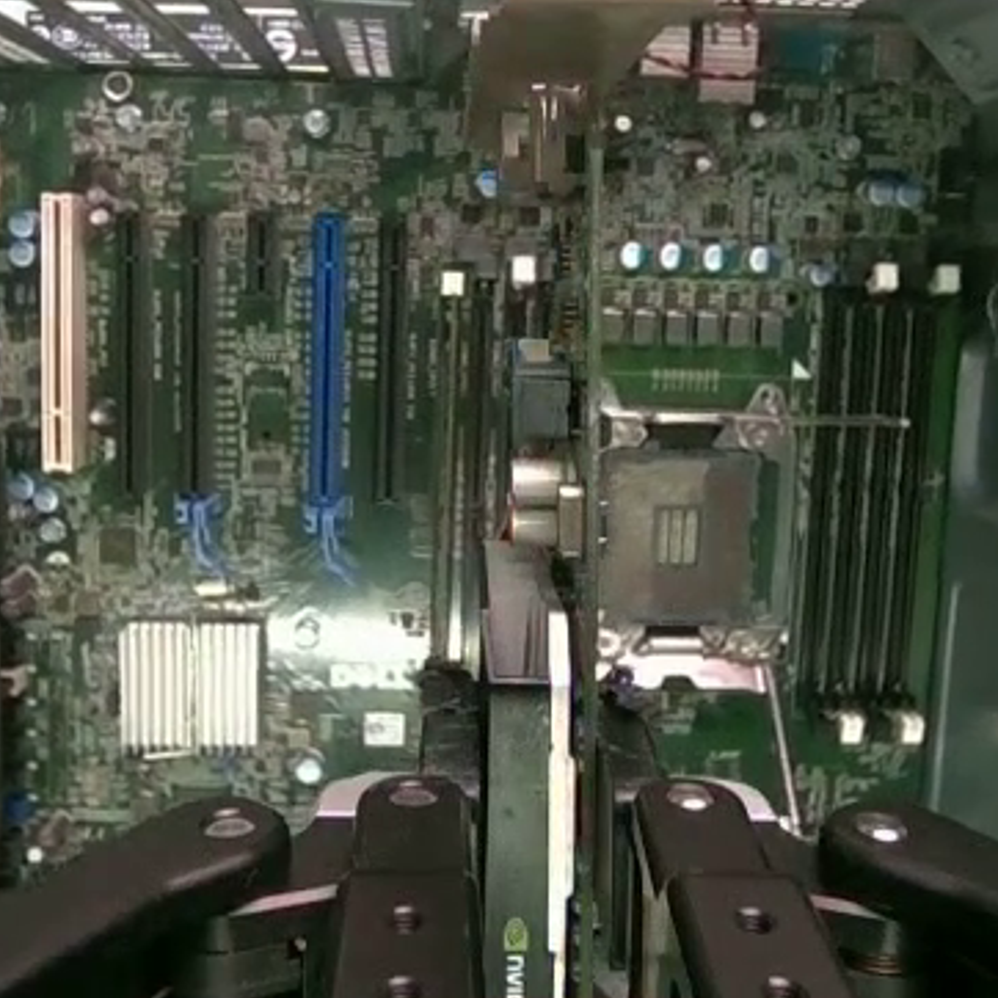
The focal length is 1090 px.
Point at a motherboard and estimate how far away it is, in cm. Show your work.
Pixel: (290, 362)
Edges: (6, 475), (943, 451)
Size in the image = sqrt((943 - 6)^2 + (475 - 451)^2) = 937 px
Physical size ≈ 30.6 cm
Distance from the camera = focal length * physical size / size in the image = 1090 * 30.6 / 937 = 35.6 cm
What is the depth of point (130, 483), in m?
0.343
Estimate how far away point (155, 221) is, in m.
0.342
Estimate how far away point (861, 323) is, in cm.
35.2
